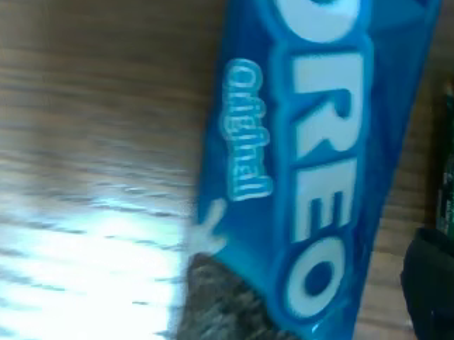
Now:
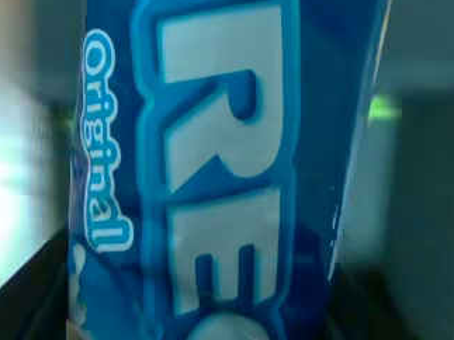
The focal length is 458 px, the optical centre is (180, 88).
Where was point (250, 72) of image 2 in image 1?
moved
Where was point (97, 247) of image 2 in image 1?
moved
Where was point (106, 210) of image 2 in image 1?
moved
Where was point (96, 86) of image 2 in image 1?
moved
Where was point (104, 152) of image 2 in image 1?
moved
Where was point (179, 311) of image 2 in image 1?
moved
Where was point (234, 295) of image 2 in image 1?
moved
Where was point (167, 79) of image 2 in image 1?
moved
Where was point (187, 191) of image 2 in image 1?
moved
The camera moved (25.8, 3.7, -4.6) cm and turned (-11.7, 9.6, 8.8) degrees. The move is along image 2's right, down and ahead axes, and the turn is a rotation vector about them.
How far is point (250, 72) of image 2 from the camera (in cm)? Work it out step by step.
Match in image 1: it moved, so can't triangulate
Depth: about 6.2 cm
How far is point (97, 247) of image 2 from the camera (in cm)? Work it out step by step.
Match in image 1: it moved, so can't triangulate
Depth: about 6.9 cm
